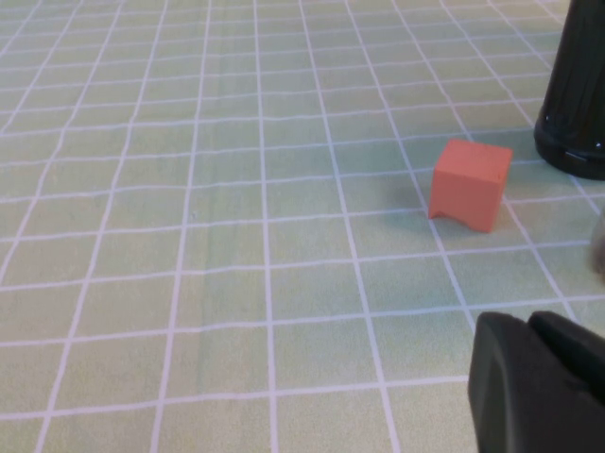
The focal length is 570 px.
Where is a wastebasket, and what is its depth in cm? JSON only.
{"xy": [570, 125], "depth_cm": 33.9}
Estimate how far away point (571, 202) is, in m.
0.337
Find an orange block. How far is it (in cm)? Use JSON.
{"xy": [471, 170], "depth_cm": 30.6}
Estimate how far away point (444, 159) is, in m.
0.315
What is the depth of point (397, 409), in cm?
24.1
